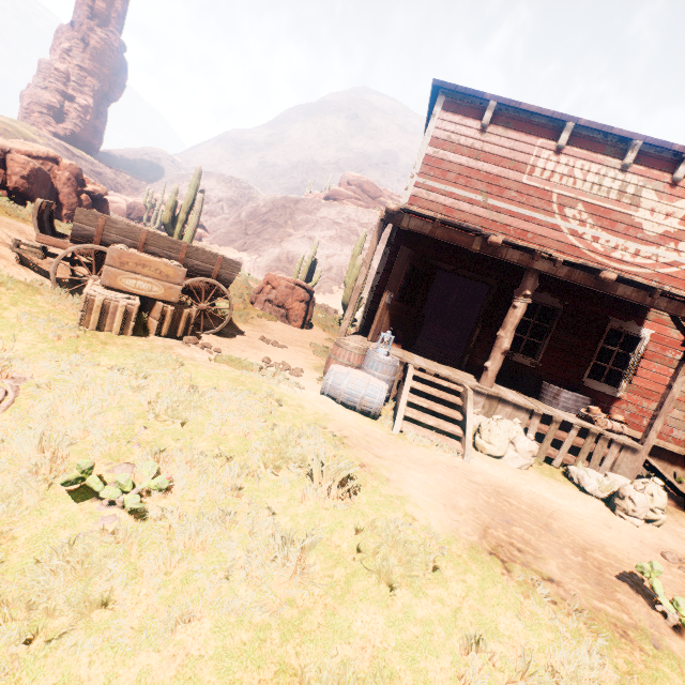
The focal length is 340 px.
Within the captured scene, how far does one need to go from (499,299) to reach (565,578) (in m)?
6.27

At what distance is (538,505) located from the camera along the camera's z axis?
4703 millimetres

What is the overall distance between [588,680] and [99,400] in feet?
15.5

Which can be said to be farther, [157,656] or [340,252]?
[340,252]

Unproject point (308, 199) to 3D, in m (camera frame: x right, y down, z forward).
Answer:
(-4.76, -20.19, 48.41)

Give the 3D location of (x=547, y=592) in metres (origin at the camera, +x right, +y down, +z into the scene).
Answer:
(1.82, 2.21, 3.04)

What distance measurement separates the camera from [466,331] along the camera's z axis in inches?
638

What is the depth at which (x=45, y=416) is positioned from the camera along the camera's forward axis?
3.28 meters

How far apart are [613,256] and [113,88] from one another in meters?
74.6

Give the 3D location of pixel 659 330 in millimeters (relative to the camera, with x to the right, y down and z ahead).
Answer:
(7347, -285, 7930)

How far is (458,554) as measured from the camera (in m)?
3.18

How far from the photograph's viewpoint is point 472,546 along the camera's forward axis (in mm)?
3338

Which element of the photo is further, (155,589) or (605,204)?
(605,204)

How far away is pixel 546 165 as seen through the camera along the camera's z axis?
7980 millimetres

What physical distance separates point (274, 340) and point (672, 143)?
9.73 metres

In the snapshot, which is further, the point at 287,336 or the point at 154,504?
the point at 287,336

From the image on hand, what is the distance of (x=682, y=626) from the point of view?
129 inches

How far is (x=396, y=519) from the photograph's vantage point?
10.7 ft

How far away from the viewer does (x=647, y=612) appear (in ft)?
10.8

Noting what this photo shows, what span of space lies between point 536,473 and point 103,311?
7.41m

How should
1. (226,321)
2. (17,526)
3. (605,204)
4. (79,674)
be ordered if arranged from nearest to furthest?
(79,674) → (17,526) → (226,321) → (605,204)

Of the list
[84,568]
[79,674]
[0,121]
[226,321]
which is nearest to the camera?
[79,674]

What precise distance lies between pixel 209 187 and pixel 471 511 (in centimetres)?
7054
